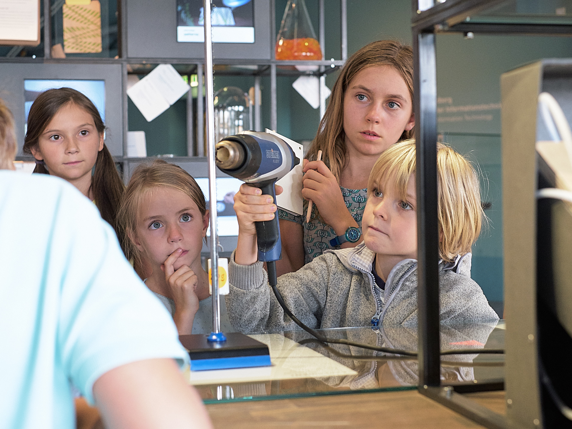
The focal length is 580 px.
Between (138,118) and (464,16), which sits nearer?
(464,16)

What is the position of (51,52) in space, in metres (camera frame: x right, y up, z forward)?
(-1.10, 0.76, 2.70)

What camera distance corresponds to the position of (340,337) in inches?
34.5

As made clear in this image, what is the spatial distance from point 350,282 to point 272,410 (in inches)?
27.3

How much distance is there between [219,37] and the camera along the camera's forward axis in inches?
113

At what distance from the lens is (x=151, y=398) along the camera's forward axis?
1.14 ft

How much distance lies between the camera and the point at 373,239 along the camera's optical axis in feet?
3.77

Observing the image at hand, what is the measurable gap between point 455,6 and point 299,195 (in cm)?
81

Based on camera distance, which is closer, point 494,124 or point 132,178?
point 494,124

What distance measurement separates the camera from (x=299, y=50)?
2.93m

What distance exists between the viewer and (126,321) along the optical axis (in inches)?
14.4

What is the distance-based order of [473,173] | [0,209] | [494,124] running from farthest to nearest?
[473,173] → [494,124] → [0,209]

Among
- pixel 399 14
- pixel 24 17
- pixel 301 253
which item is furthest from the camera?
pixel 399 14

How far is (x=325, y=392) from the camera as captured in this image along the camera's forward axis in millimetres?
570

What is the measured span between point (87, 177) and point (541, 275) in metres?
1.75

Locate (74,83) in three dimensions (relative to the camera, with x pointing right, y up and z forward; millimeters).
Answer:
(-999, 617, 2707)

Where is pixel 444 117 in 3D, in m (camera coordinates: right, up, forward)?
(0.18, 0.11, 0.67)

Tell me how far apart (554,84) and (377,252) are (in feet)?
2.54

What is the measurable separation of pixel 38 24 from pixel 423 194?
254cm

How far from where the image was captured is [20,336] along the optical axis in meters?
0.38

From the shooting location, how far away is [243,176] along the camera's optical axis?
873 millimetres

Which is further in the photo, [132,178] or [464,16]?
[132,178]

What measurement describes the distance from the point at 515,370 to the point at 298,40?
8.78 feet
